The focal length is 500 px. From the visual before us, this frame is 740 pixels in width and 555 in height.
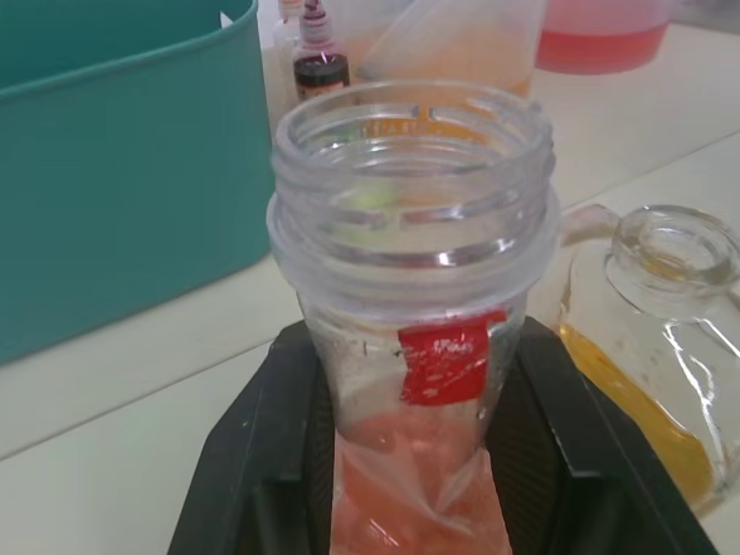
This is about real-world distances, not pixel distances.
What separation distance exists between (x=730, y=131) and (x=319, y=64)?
0.328m

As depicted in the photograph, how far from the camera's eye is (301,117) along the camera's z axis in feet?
0.254

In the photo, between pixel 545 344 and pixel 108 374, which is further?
pixel 108 374

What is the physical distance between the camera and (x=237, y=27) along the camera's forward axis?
0.221 m

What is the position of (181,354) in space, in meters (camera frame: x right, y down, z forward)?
(-0.112, 0.046, 0.294)

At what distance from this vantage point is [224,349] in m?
0.293

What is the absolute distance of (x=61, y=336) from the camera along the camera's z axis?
0.934ft

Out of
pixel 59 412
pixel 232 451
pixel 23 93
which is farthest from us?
pixel 59 412

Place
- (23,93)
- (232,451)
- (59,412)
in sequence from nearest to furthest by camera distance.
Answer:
1. (232,451)
2. (23,93)
3. (59,412)

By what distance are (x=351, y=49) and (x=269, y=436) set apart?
1.044 feet

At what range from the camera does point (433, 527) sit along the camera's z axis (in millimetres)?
88

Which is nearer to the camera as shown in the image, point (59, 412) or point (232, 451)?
point (232, 451)

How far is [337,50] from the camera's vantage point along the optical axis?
0.333m

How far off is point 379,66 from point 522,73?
0.400 ft

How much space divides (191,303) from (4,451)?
12.6 cm

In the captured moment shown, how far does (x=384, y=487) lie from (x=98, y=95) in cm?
20.7

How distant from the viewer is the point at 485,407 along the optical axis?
0.231 ft

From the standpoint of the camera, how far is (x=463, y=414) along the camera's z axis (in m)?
0.069

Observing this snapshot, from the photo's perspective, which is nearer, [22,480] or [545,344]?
[545,344]

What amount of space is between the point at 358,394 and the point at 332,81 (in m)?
0.317

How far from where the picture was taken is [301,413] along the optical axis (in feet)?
0.203

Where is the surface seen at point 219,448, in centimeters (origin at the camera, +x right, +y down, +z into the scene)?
(-1.8, 2.1, 6.0)

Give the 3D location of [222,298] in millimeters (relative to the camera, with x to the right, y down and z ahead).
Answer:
(-96, 14, 320)
